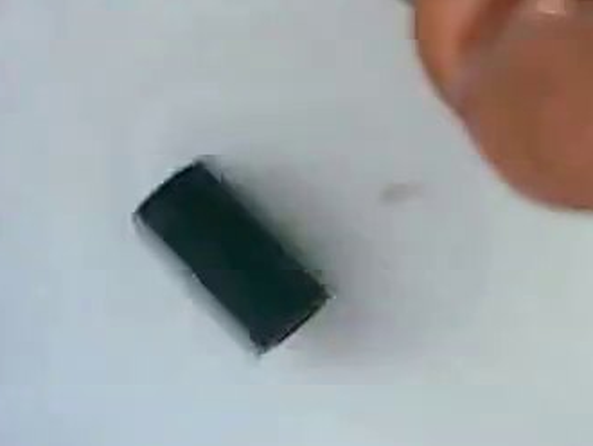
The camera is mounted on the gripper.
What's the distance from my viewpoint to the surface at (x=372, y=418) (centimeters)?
29.7 cm.
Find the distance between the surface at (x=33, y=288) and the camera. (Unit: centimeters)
29.3 cm.
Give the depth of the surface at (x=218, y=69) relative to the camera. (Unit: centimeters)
29.7 cm.
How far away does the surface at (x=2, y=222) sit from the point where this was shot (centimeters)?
29.3 cm.
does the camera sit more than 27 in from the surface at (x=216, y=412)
No.
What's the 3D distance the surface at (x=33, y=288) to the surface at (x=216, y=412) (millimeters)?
76 mm.
